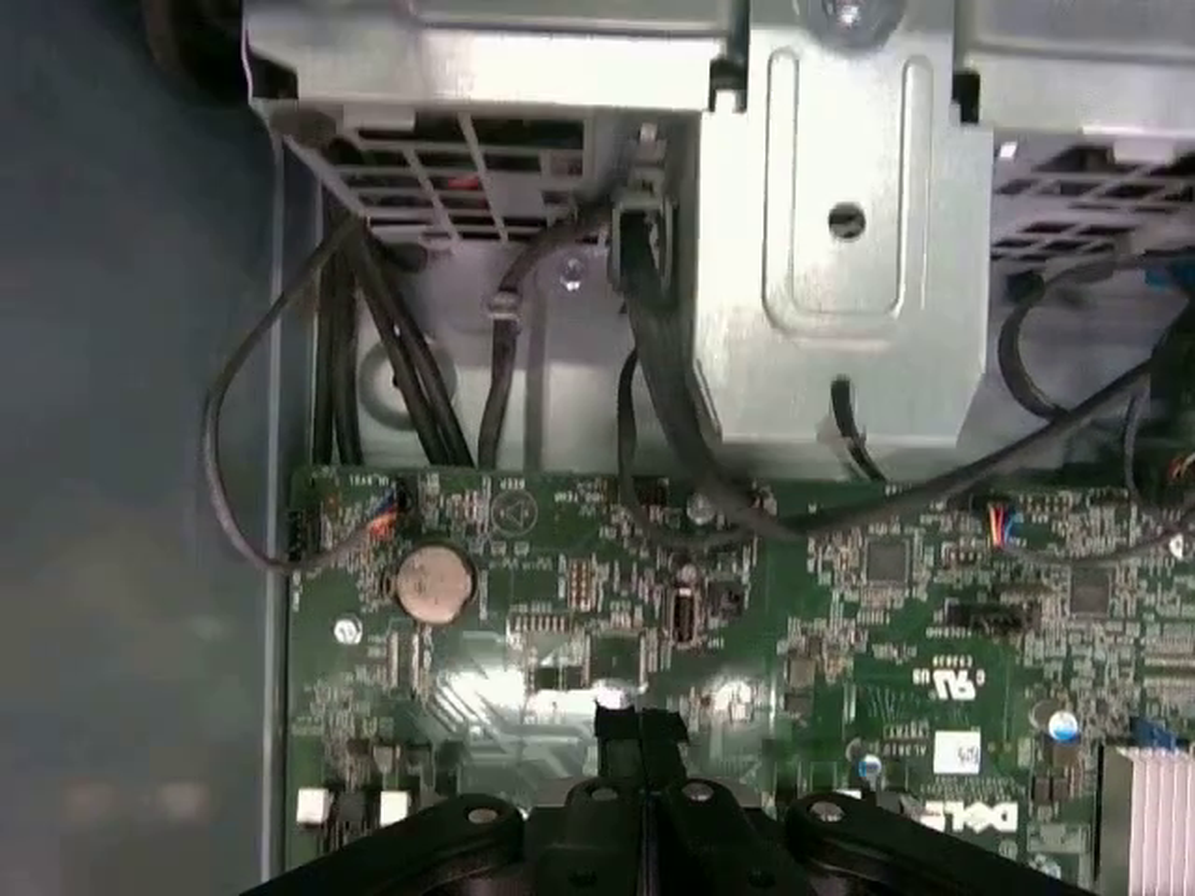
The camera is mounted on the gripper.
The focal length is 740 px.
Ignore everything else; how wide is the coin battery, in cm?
Roughly 2.0 cm
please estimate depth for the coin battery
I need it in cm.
Roughly 19.5 cm
